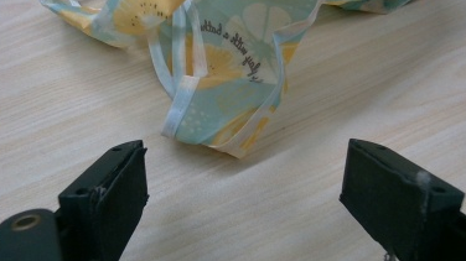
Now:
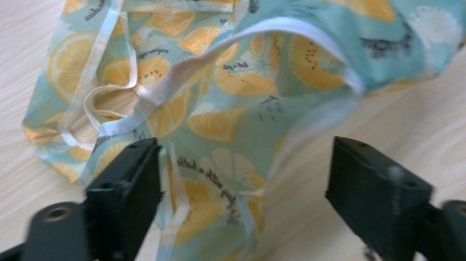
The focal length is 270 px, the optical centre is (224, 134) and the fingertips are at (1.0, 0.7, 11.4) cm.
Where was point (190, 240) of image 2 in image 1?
[211, 89]
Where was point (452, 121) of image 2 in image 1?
out of view
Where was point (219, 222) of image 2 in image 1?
[242, 80]
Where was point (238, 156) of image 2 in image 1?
[275, 10]
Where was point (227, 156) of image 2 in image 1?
[261, 12]
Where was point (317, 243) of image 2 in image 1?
[330, 125]
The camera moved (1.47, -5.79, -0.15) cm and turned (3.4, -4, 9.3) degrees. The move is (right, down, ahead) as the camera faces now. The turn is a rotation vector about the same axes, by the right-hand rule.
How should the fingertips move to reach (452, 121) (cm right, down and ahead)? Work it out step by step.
Same point in image 1: out of view, so can't triangulate
Depth by eye ~ 15.6 cm
Right of the camera ~ 13.4 cm
Down from the camera ~ -0.8 cm
Offset = (right, down, depth) - fingertips = (13.4, -0.8, 15.6) - (1.0, 0.7, 11.4) = (12.4, -1.5, 4.2) cm
Between the fingers? no
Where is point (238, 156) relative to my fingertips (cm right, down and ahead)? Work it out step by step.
Same point in image 1: (275, 10)
Lens distortion: small
With the camera's turn undone = (275, 10) rotated by (-3.4, 4, -9.3) degrees = (274, 19)
Parallax in y = 19 - 156 = -137 px
Pixels from centre = 19 - 134 = -115 px
Depth = (focal length * move down - pixels from centre * move ahead) / parallax = (270 * (-5.79) - (-115) * (-0.15)) / (-137) = (-1563.3 - 17.25) / (-137) = -1580.55 / (-137) = 11.5 cm
Right of the camera = (x - centre x) * depth / focal length = (238 - 224) * 11.5 / 270 = 0.6 cm
Down from the camera = (y - centre y) * depth / focal length = (156 - 134) * 11.5 / 270 = 0.9 cm
Offset = (right, down, depth) - fingertips = (0.6, 0.9, 11.5) - (1.0, 0.7, 11.4) = (-0.4, 0.2, 0.1) cm
Between the fingers? yes
